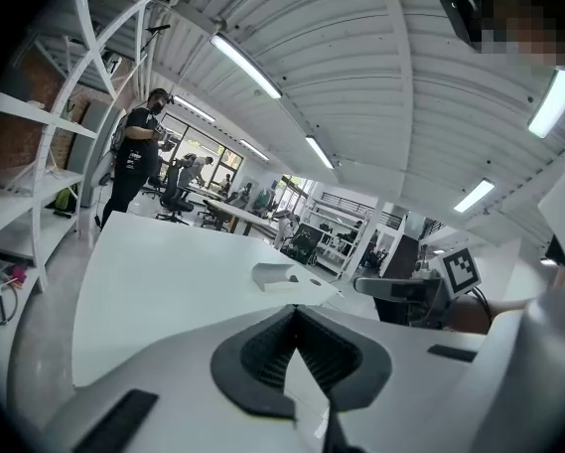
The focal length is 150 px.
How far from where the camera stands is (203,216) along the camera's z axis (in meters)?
4.065

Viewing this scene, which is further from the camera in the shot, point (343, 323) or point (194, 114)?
point (194, 114)

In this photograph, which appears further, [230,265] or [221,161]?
[221,161]

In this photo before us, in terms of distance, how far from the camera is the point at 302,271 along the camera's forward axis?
2.336 ft

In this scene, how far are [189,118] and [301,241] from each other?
5308mm

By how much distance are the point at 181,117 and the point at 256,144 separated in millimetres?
2721

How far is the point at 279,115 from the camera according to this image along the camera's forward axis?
282.8 cm

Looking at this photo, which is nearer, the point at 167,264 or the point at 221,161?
the point at 167,264

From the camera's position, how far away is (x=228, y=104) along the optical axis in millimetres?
2973

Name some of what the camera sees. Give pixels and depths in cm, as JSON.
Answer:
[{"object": "case", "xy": [271, 274], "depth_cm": 51.3}]

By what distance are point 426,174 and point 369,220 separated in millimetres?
2028

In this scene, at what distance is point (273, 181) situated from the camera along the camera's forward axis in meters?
5.402

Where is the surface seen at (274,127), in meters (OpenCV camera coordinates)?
(-0.223, -2.466, 3.385)

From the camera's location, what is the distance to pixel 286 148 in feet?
14.036

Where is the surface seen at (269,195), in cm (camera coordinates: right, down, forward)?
(-45.5, -109.6, 519.3)

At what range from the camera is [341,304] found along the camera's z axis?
229.5 cm

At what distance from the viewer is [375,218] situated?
3892mm

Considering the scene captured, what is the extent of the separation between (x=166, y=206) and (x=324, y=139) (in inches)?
133.16
